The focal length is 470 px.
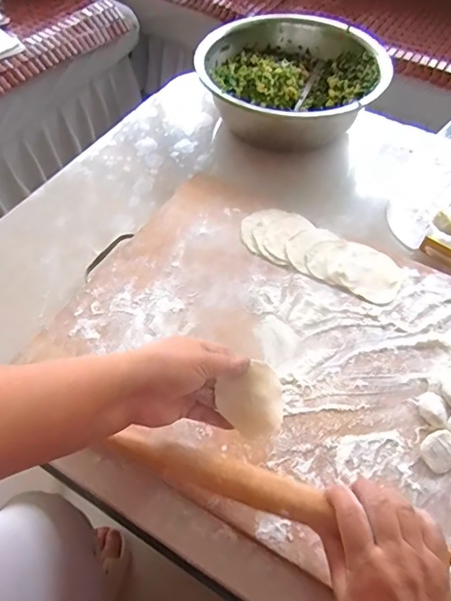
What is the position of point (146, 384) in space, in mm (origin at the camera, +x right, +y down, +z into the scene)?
(-58, 62, 343)

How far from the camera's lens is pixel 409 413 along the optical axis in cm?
44.3

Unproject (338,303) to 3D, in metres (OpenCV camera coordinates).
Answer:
(0.126, 0.004, 0.518)

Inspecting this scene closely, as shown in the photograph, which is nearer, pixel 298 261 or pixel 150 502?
pixel 150 502

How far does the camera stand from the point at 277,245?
0.557 m

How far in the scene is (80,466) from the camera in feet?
1.426

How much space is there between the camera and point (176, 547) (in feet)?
1.305

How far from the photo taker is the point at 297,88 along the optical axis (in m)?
0.734

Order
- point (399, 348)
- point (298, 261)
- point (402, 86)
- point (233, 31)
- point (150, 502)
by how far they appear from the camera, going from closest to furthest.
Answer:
1. point (150, 502)
2. point (399, 348)
3. point (298, 261)
4. point (233, 31)
5. point (402, 86)

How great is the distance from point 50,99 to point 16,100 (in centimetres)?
8.7

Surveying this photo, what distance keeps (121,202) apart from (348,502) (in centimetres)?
47.0

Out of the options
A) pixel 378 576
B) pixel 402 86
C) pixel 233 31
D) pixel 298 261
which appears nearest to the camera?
pixel 378 576

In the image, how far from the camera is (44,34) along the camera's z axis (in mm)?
1034

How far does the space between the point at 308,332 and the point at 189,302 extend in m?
0.133

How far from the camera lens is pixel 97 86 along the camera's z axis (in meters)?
1.166

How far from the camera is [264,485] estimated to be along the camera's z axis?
0.359m

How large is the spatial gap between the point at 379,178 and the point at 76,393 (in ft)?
1.766

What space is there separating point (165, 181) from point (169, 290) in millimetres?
211

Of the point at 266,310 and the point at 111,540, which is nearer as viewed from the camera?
the point at 266,310

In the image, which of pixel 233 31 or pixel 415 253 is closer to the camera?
pixel 415 253

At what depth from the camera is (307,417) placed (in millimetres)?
440

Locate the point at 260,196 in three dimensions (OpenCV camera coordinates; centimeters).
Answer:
(4.7, -13.8, 62.1)

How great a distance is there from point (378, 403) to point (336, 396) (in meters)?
0.040
